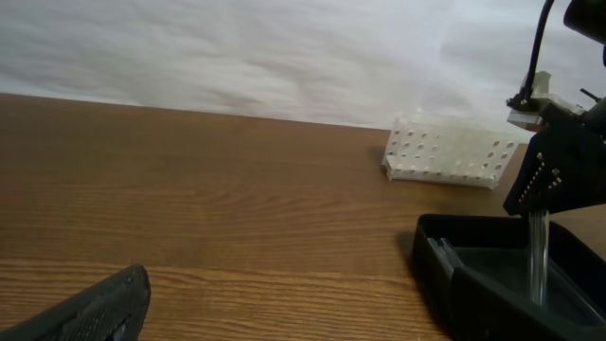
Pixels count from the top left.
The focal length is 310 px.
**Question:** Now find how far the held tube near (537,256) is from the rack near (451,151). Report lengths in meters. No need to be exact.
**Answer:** The distance is about 0.21 m.

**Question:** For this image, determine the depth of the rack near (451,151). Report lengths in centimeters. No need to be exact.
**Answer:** It's roughly 46 cm from the lens.

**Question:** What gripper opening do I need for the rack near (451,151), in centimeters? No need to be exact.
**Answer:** That'd be about 10 cm.

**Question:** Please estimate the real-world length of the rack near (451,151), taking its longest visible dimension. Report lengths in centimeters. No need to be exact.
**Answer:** 19 cm.

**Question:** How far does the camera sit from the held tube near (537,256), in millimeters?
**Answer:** Somewhere near 291 mm.

